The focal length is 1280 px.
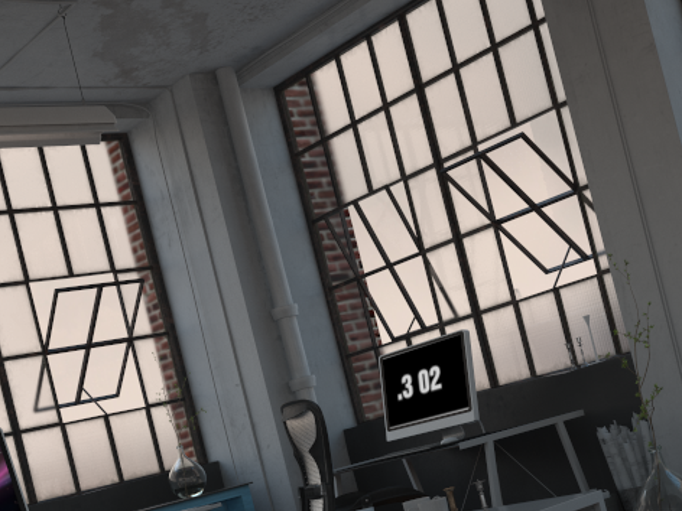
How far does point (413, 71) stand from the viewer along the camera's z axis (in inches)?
297

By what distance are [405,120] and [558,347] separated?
5.54 feet

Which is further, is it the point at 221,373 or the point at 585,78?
the point at 221,373

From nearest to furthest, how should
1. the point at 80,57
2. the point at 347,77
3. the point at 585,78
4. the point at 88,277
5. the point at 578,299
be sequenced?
the point at 585,78
the point at 578,299
the point at 80,57
the point at 347,77
the point at 88,277

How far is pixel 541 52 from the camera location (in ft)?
22.4

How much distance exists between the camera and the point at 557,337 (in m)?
6.93

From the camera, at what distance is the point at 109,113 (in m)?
6.40

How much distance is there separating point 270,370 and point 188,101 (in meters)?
1.75

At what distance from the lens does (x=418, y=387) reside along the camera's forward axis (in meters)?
6.79

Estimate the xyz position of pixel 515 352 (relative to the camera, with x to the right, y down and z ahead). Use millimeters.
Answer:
(980, 547, 7167)

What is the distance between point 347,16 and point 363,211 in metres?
1.14

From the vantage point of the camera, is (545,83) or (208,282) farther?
(208,282)

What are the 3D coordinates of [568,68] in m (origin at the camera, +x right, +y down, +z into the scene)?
(1.10, -0.90, 6.32)

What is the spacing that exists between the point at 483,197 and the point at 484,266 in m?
0.44

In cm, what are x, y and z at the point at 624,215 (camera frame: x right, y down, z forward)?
(136, -19, 613)

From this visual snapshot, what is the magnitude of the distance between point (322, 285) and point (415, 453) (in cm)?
228

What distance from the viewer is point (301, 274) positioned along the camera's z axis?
8.25m

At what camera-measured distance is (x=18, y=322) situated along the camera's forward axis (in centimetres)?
788

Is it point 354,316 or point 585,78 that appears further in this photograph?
point 354,316

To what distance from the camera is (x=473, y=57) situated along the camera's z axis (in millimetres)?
7202

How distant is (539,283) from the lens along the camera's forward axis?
37912mm

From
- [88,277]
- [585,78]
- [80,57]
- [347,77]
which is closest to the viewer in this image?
[585,78]

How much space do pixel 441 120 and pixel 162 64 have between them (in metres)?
1.71
